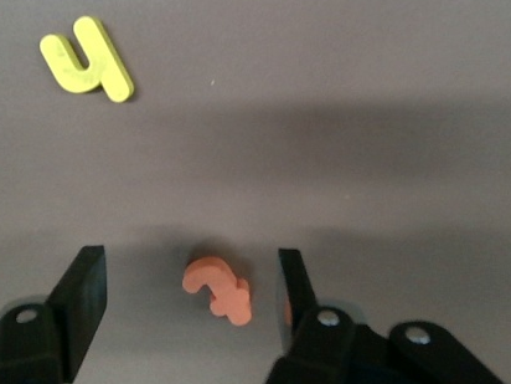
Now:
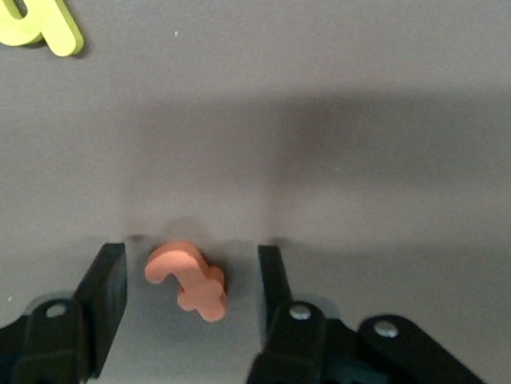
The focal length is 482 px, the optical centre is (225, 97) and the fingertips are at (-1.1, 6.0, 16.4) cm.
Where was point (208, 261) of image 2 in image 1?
[237, 274]
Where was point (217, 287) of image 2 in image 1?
[245, 295]
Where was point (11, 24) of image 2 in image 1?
[75, 74]
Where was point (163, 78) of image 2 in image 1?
[200, 119]
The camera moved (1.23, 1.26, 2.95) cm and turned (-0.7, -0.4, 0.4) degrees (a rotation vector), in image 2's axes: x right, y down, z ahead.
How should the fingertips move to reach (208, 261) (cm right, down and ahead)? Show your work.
In image 1: (237, 274)
Lens distortion: small
Corrected for the turn = (237, 274) rotated by (0.7, 0.4, -0.4) degrees = (242, 267)
Disparity in x = 242 - 208 = 34 px
Pixels from centre = 242 - 225 = 17 px
Depth = (focal length * move right - pixels from centre * move ahead) / disparity = (482 * 1.23 - 17 * 2.95) / 34 = (592.86 - 50.15) / 34 = 542.71 / 34 = 16.0 cm
Right of the camera = (x - centre x) * depth / focal length = (208 - 225) * 16.0 / 482 = -0.6 cm
Down from the camera = (y - centre y) * depth / focal length = (261 - 97) * 16.0 / 482 = 5.4 cm
Offset = (right, down, depth) - fingertips = (-0.6, 5.4, 16.0) - (-1.1, 6.0, 16.4) = (0.5, -0.6, -0.4) cm
If I closed now, would that point be between the fingertips? yes
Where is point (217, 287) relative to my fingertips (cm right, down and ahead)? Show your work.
In image 1: (245, 295)
Lens distortion: small
Corrected for the turn = (245, 295) rotated by (0.7, 0.4, -0.4) degrees = (250, 288)
Disparity in x = 250 - 217 = 33 px
Pixels from centre = 250 - 225 = 25 px
Depth = (focal length * move right - pixels from centre * move ahead) / disparity = (482 * 1.23 - 25 * 2.95) / 33 = (592.86 - 73.75) / 33 = 519.11 / 33 = 15.7 cm
Right of the camera = (x - centre x) * depth / focal length = (217 - 225) * 15.7 / 482 = -0.3 cm
Down from the camera = (y - centre y) * depth / focal length = (287 - 97) * 15.7 / 482 = 6.2 cm
Offset = (right, down, depth) - fingertips = (-0.3, 6.2, 15.7) - (-1.1, 6.0, 16.4) = (0.8, 0.2, -0.7) cm
If I closed now, would that point be between the fingertips? yes
